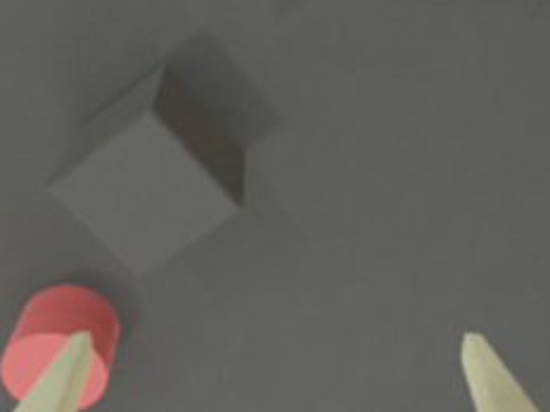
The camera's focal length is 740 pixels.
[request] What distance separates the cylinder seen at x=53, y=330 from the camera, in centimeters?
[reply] Estimated at 24.8cm.
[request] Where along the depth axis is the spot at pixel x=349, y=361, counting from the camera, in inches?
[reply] 11.4in or so.
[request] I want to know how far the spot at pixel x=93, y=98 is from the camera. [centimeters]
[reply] It's 23.5cm away.
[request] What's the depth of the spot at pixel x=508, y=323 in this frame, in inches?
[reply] That's 11.1in.
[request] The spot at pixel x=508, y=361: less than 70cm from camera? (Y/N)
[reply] Y
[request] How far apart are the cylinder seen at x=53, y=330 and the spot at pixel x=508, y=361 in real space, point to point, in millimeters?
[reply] 172mm
